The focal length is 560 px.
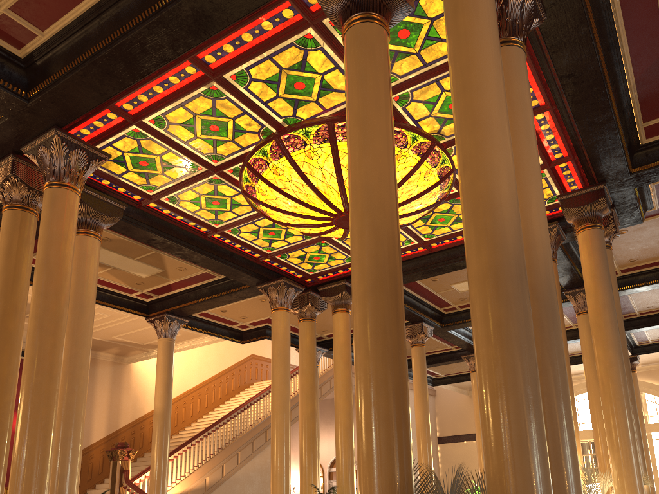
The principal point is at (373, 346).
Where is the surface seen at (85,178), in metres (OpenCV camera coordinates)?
(-3.29, -1.91, 6.36)

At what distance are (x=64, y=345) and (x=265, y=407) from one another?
10.8 metres

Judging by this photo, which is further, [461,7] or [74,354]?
[74,354]

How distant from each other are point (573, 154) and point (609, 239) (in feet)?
5.68

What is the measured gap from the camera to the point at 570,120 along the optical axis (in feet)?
21.9

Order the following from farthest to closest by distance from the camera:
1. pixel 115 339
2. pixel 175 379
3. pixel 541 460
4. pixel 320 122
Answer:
pixel 175 379
pixel 115 339
pixel 320 122
pixel 541 460

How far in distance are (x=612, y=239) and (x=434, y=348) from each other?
934 centimetres

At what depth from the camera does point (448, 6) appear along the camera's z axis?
380 centimetres

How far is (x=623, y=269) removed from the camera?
11680 mm

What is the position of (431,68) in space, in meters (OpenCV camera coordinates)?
(0.56, -2.90, 5.83)

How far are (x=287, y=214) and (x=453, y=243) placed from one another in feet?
11.4

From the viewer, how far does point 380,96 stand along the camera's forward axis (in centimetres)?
401

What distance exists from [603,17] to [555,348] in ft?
11.6

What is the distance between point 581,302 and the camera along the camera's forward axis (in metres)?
11.8

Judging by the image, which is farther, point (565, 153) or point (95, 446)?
point (95, 446)

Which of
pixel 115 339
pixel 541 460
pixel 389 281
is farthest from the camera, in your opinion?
pixel 115 339

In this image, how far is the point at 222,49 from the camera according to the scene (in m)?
5.43

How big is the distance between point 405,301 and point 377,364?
9.09m

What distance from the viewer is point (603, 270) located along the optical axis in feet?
25.0

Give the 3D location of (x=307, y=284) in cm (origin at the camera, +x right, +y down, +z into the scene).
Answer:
(-137, -128, 1150)

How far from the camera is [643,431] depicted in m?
18.1

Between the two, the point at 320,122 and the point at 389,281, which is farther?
the point at 320,122

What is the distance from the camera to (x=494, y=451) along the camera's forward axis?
3011 mm
